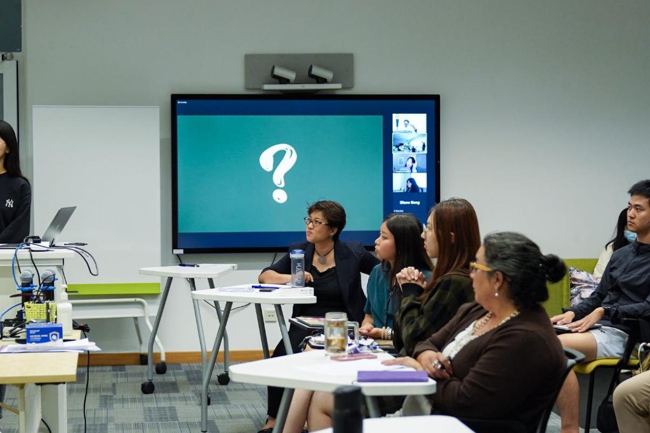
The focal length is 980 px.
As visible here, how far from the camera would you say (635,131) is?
7592 mm

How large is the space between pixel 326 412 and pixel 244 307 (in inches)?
108

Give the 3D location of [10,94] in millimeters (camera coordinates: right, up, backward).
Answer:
(-2265, 882, -6960)

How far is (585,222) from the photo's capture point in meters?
7.57

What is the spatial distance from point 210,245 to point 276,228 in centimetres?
50

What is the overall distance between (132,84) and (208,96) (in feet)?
1.82

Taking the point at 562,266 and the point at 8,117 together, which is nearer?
the point at 562,266

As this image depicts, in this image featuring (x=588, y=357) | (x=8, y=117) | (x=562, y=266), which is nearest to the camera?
(x=562, y=266)

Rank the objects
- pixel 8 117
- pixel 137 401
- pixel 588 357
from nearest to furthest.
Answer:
pixel 588 357, pixel 137 401, pixel 8 117

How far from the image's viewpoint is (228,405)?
5.86m

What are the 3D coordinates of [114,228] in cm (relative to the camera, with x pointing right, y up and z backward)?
(-147, -8, -678)

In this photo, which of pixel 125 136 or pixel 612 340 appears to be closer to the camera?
pixel 612 340

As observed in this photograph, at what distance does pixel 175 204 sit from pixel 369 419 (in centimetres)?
461

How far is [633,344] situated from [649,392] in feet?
3.12

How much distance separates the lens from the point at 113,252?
6.78 meters

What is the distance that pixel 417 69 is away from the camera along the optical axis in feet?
24.0

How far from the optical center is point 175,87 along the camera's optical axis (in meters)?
7.08

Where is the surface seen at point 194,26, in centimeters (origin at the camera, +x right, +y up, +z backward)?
(-95, 138, -709)

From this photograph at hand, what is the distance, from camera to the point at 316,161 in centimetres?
720

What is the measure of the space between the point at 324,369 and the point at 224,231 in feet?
13.7

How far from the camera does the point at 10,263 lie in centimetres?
401

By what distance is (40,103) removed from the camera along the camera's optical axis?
22.8 ft

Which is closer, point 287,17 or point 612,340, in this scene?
point 612,340
